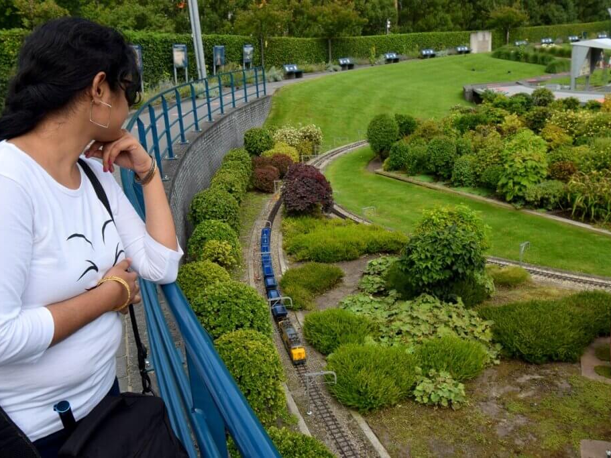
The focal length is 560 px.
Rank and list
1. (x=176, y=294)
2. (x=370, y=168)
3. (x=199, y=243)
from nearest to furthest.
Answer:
(x=176, y=294), (x=199, y=243), (x=370, y=168)

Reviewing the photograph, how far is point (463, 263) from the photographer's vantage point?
9307 millimetres

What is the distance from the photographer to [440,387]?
760 centimetres

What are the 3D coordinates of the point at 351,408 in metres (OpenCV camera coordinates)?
(0.61, 2.38, 7.43)

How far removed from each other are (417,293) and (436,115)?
18874 mm

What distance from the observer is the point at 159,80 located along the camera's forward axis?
2516 cm

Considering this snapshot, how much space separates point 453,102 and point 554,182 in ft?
52.4

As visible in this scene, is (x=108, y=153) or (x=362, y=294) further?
(x=362, y=294)

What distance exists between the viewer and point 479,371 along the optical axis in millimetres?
8086

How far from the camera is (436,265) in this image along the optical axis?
935 centimetres

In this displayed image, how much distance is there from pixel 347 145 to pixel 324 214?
8658mm

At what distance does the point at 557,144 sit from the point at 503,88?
52.6 feet

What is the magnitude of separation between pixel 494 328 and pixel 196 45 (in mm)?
12621

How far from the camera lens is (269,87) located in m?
28.2

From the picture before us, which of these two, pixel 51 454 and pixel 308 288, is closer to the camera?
pixel 51 454

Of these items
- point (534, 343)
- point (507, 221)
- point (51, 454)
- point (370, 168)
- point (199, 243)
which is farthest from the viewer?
point (370, 168)

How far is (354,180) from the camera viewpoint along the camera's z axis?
18.0 metres

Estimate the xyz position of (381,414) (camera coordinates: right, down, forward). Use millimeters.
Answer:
(992, 2435, 7347)

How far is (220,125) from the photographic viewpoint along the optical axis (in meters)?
16.1

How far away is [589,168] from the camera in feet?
48.6

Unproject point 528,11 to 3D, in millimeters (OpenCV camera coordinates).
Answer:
(24714, -24136, 62412)

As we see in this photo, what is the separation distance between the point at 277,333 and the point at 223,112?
980 centimetres
